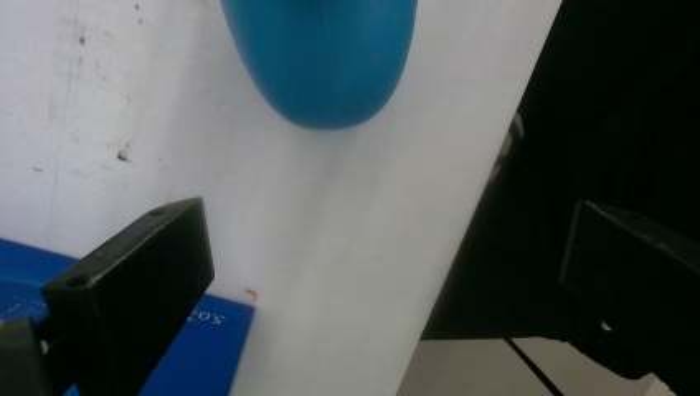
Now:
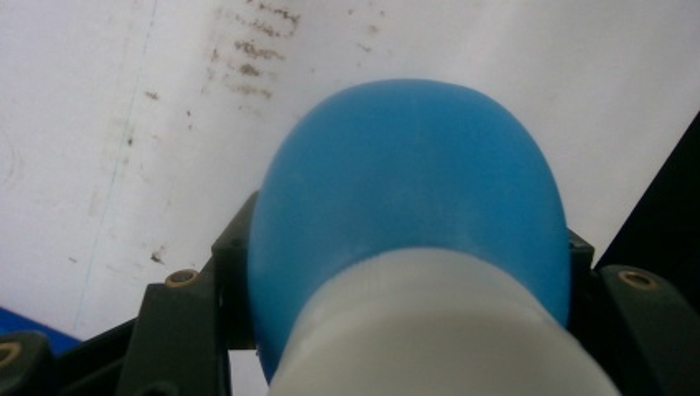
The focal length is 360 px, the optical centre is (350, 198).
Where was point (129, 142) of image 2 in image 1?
[81, 41]
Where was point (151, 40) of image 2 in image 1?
out of view
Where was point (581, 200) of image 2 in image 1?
[496, 58]
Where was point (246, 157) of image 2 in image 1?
[198, 46]
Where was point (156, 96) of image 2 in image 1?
out of view
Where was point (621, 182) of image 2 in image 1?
[526, 38]
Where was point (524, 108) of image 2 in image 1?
out of view
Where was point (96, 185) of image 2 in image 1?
[52, 89]
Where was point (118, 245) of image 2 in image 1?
[82, 148]
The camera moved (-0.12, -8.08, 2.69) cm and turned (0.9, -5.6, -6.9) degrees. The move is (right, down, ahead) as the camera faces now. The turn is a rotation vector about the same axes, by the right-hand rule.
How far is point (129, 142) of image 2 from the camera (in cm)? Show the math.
Match in image 1: (81, 41)
Lens distortion: small
With the camera's turn undone = (81, 41) rotated by (-0.9, 5.6, 6.9) degrees = (152, 30)
Parallax in y = 30 - 142 = -112 px
Pixels from centre = 30 - 198 = -168 px
Depth = (focal length * move down - pixels from centre * move ahead) / parallax = (360 * (-8.08) - (-168) * 2.69) / (-112) = (-2908.8 - (-451.92)) / (-112) = -2456.88 / (-112) = 21.9 cm
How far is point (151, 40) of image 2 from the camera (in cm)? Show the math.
Match in image 1: out of view, so can't triangulate
Depth by eye ~ 20.2 cm
